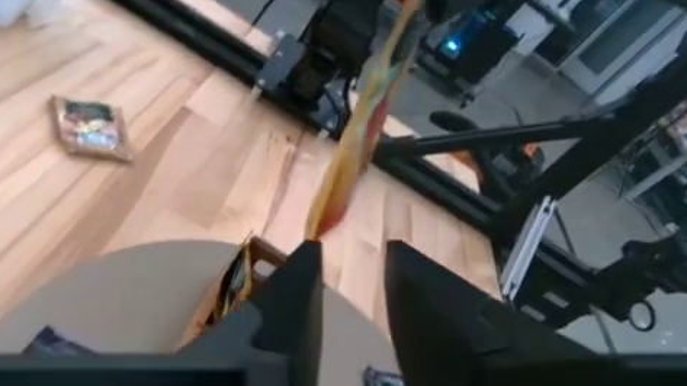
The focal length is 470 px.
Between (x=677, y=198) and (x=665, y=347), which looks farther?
(x=677, y=198)

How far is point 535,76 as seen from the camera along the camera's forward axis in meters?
5.117

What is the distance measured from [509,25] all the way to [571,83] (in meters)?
1.744

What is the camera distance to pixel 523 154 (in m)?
2.076

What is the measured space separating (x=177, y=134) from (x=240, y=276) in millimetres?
225

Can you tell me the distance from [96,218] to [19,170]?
69mm

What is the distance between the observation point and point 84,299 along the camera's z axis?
313 millimetres

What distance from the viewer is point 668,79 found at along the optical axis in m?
0.569

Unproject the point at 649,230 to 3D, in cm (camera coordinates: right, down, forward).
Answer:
(290.0, 34.9, 463.2)

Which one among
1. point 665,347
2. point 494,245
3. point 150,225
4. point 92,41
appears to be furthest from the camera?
point 665,347

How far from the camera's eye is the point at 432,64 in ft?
13.281

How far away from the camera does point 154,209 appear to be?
0.400 metres

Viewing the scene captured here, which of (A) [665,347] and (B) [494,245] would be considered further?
(A) [665,347]

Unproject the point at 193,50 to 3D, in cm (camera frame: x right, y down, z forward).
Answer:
(-19.9, -19.0, 60.8)

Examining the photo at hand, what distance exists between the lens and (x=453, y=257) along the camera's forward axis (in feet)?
2.094

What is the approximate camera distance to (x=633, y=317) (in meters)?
0.810

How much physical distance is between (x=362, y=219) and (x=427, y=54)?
148.10 inches

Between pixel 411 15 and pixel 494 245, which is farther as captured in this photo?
pixel 494 245

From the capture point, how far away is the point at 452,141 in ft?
2.127

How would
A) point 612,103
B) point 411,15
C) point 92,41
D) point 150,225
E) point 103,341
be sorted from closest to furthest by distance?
point 411,15 → point 103,341 → point 150,225 → point 92,41 → point 612,103

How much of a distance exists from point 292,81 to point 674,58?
1.507 feet

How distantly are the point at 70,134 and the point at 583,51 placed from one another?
5.399 meters

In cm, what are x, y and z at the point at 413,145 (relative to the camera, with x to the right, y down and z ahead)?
(9.6, -6.6, 66.1)
